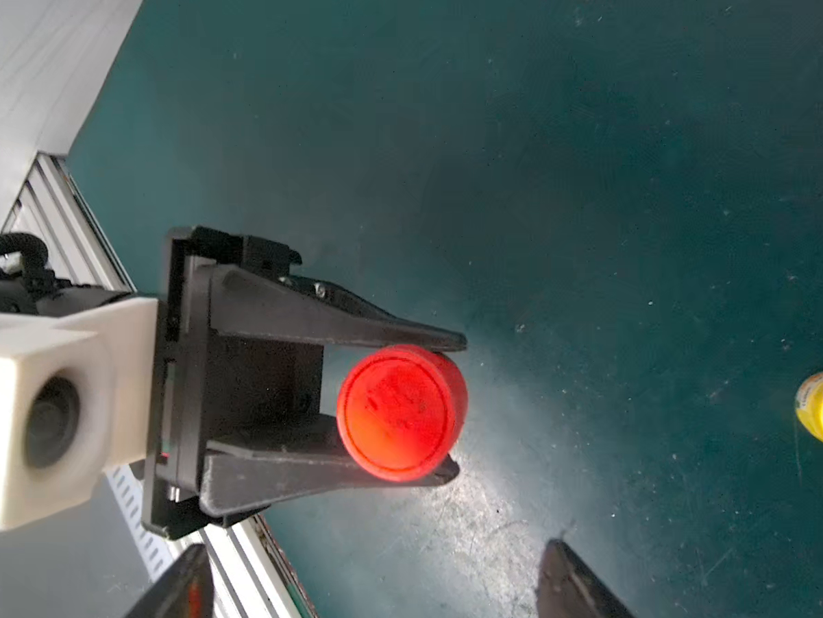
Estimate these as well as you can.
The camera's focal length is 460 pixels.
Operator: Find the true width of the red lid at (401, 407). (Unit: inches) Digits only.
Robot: 1.3
